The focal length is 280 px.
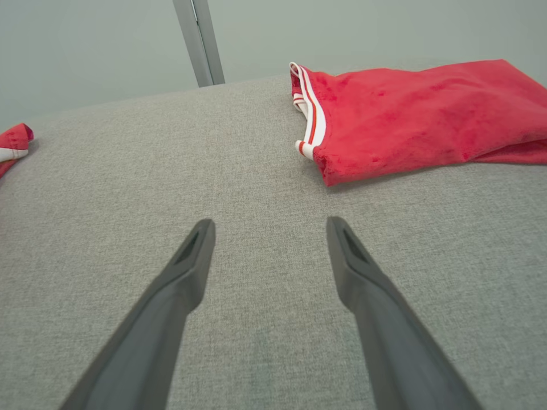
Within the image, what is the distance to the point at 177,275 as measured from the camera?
75mm

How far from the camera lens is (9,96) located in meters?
0.626

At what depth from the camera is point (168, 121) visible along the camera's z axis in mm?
302

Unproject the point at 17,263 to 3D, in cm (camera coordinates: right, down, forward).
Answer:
(-18.2, 4.2, 18.5)

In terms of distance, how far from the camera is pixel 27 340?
5.92 inches

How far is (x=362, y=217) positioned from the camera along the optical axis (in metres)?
0.178

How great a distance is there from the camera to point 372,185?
196 mm

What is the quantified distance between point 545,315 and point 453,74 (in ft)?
0.735

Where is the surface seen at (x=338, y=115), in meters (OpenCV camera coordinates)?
(0.056, -0.078, 0.245)

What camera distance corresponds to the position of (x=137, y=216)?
200mm

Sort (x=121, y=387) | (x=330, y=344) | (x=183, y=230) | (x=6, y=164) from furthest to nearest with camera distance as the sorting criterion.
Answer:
(x=6, y=164) → (x=183, y=230) → (x=330, y=344) → (x=121, y=387)

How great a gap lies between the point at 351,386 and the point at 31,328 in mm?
181

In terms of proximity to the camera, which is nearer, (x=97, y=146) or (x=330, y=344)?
(x=330, y=344)

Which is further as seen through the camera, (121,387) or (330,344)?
(330,344)

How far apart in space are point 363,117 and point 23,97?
818mm

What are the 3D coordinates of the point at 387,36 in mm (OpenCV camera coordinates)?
(252, -374, 623)

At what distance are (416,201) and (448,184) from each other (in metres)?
0.032

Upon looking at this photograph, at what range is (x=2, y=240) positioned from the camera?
0.663ft

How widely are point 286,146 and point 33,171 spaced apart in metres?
0.255

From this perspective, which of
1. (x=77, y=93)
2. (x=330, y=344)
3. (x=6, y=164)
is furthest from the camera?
(x=77, y=93)

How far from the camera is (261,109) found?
0.291m

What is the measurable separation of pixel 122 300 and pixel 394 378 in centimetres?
15.2

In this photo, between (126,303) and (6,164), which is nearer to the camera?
(126,303)
